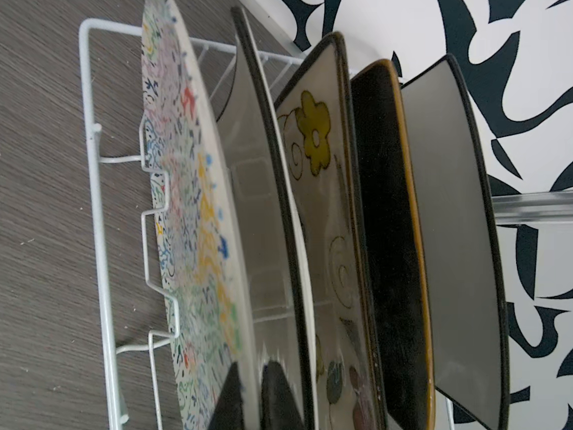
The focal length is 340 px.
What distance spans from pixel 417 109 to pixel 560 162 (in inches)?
15.21

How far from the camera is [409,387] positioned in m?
0.200

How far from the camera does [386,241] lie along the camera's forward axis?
0.205 metres

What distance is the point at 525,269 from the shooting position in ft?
1.870

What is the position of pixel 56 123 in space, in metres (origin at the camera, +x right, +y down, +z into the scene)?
(-0.184, -0.069, 0.251)

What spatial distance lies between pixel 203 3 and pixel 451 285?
336mm

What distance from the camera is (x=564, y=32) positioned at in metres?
0.349

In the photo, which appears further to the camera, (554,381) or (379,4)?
(554,381)

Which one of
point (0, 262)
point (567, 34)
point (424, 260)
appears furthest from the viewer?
point (567, 34)

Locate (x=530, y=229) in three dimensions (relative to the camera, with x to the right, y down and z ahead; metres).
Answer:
(0.390, 0.019, 0.588)

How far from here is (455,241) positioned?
0.765ft

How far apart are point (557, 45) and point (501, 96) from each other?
0.081m

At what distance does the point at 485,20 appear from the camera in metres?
0.361

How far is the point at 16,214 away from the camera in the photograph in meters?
0.235

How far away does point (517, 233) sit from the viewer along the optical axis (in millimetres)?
598

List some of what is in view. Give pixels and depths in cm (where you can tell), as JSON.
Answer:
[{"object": "round squiggle plate", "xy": [195, 219]}, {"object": "dish rack", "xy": [95, 192], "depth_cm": 17.0}]

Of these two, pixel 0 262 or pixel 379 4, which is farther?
pixel 379 4

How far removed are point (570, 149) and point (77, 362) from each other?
1.996ft
